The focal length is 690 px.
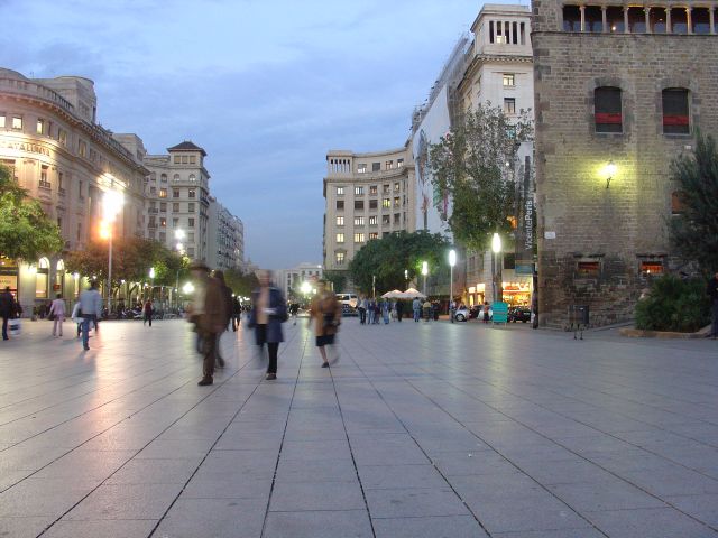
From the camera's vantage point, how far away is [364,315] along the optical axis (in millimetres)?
42188

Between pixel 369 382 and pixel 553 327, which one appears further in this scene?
pixel 553 327

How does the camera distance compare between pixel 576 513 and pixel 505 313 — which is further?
pixel 505 313

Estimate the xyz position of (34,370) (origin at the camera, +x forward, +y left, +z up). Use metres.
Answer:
(12.35, 5.84, -1.82)

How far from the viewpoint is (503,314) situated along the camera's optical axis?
34.3 m

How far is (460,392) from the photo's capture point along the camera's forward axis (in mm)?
9102

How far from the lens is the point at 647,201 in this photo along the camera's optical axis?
95.6ft

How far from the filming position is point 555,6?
29469 millimetres

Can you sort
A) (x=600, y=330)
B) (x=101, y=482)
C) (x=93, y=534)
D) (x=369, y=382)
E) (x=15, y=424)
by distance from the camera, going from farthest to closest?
(x=600, y=330) → (x=369, y=382) → (x=15, y=424) → (x=101, y=482) → (x=93, y=534)

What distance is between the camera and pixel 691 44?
29.6m

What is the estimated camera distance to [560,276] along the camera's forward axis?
29109 mm

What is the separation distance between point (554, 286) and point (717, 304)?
35.3 feet

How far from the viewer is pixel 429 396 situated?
8.78 meters

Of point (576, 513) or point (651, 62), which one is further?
point (651, 62)

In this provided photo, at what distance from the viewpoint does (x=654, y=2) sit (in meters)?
29.8

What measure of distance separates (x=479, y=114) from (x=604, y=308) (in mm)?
14562

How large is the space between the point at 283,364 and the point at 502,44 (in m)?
54.9

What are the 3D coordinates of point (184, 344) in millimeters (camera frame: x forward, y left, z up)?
(20688, 5250, -2279)

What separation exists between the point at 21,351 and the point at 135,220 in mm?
65033

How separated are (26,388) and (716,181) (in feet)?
68.9

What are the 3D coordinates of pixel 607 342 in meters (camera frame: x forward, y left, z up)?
(19.64, -7.10, -2.10)

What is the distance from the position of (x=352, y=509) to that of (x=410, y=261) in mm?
68021

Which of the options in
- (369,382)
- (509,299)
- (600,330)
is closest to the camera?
(369,382)
